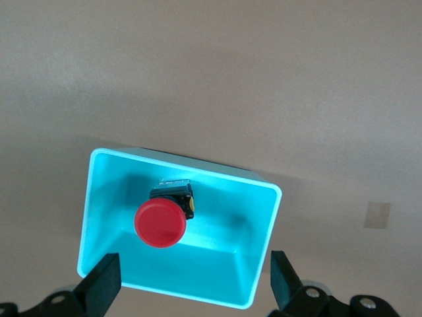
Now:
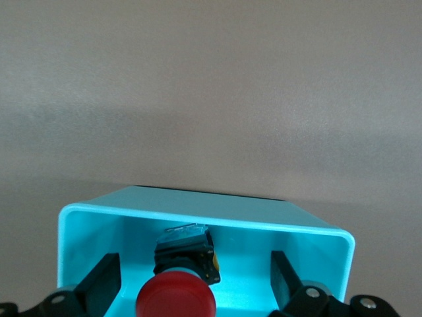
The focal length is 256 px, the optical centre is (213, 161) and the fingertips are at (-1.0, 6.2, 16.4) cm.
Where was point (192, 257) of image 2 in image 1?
[175, 197]
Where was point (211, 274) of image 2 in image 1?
[188, 212]
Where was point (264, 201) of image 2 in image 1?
[233, 168]
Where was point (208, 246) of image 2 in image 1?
[187, 192]
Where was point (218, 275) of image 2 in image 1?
[192, 213]
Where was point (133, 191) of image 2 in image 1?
[139, 149]
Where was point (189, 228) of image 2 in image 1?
[176, 182]
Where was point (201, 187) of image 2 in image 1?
[189, 154]
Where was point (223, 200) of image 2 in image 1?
[204, 162]
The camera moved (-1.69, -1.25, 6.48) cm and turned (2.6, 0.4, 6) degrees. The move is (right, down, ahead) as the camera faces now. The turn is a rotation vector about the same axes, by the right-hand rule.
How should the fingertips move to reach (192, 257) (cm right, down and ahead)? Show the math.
Match in image 1: (175, 197)
Lens distortion: small
Corrected for the turn = (175, 197) rotated by (-2.6, -0.4, -6) degrees = (177, 213)
Disparity in y = 213 − 257 = -44 px
Pixels from centre = 213 − 161 = 52 px
Depth = (focal length × move down − pixels from centre × move ahead) / disparity = (256 × (-1.25) − 52 × 6.48) / (-44) = (-320 − 336.96) / (-44) = -656.96 / (-44) = 14.9 cm
Right of the camera = (x − centre x) × depth / focal length = (192 − 213) × 14.9 / 256 = -1.2 cm
Down from the camera = (y − centre y) × depth / focal length = (257 − 161) × 14.9 / 256 = 5.6 cm
From the fingertips = (right, down, depth) − fingertips = (-1.2, 5.6, 14.9) − (-1.0, 6.2, 16.4) = (-0.2, -0.6, -1.5) cm
Between the fingers? yes
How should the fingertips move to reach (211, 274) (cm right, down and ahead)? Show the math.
Match in image 1: (188, 212)
Lens distortion: small
Corrected for the turn = (188, 212) rotated by (-2.6, -0.4, -6) degrees = (192, 227)
Disparity in y = 227 − 274 = -47 px
Pixels from centre = 227 − 161 = 66 px
Depth = (focal length × move down − pixels from centre × move ahead) / disparity = (256 × (-1.25) − 66 × 6.48) / (-47) = (-320 − 427.68) / (-47) = -747.68 / (-47) = 15.9 cm
Right of the camera = (x − centre x) × depth / focal length = (211 − 213) × 15.9 / 256 = -0.1 cm
Down from the camera = (y − centre y) × depth / focal length = (274 − 161) × 15.9 / 256 = 7.0 cm
From the fingertips = (right, down, depth) − fingertips = (-0.1, 7.0, 15.9) − (-1.0, 6.2, 16.4) = (0.9, 0.8, -0.5) cm
Between the fingers? yes
